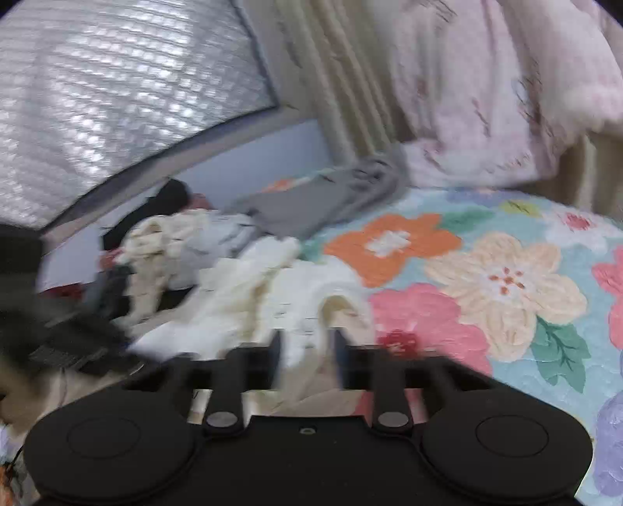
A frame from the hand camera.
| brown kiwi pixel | not in frame |
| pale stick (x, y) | not in frame |
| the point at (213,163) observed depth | 107.6 cm |
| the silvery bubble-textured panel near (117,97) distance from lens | 80.7 cm |
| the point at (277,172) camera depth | 119.7 cm |
